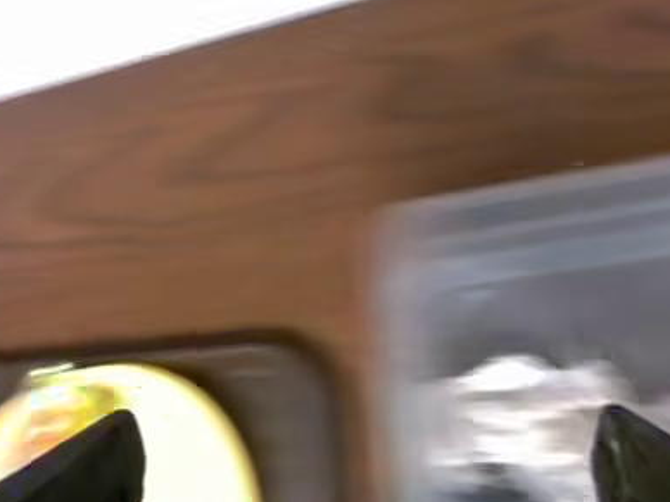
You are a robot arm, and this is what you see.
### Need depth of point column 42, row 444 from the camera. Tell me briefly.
I'd estimate 0.316 m.

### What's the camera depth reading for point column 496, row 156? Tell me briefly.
It's 0.329 m away.

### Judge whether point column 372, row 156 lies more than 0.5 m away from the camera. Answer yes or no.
No

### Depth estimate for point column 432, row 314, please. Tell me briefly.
Estimated at 0.305 m.

